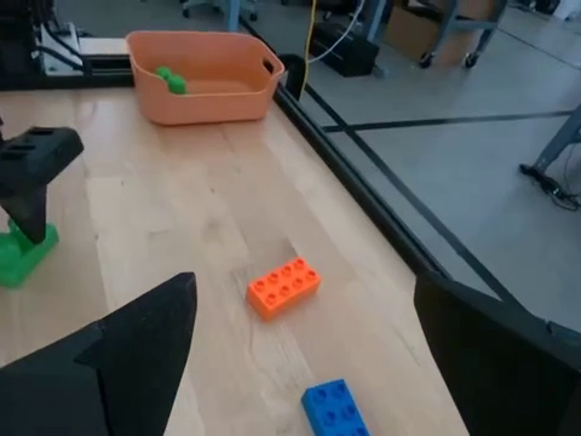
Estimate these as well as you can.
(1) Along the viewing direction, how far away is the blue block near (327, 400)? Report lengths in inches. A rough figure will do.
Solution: Depth: 11in.
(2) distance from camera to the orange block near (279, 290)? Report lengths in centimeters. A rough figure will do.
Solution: 34cm, roughly.
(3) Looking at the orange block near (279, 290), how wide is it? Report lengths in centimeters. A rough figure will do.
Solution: 4cm
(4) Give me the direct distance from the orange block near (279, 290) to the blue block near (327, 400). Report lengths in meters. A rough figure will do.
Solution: Straight line: 0.10m.
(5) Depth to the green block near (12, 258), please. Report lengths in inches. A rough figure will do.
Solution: Somewhere near 12in.
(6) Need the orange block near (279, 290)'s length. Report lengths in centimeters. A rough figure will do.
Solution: About 6cm, I think.
